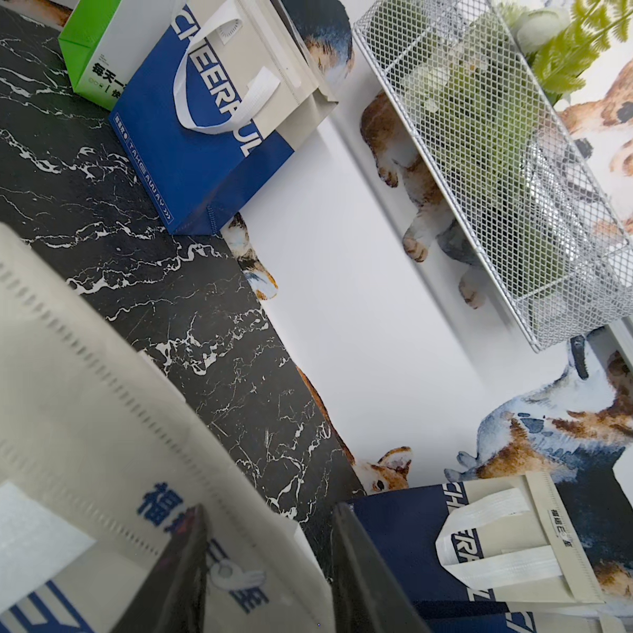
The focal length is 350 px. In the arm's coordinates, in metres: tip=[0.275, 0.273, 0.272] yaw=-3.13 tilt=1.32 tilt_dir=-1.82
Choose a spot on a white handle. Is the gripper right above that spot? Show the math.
White handle: pixel (263, 84)
Where the gripper would land: (266, 525)
Error right in the picture ≈ 0.007 m
Error up in the picture ≈ 0.442 m
Picture right, in the arm's axes = (cos(yaw), sin(yaw)) = (cos(-3.13), sin(-3.13)) = (-1.000, -0.012)
Picture up, in the arm's axes = (-sin(yaw), cos(yaw)) = (0.012, -1.000)
Move = error right * picture right + error up * picture up = 0.007 * (-1.000, -0.012) + 0.442 * (0.012, -1.000) = (-0.002, -0.442) m
New position = tip + move = (0.275, 0.273) + (-0.002, -0.442) = (0.273, -0.169) m
Distance to move = sqrt((-0.002)^2 + (-0.442)^2) = 0.442 m
Lined up (within 0.02 m)? 0.442 >= 0.02, so no
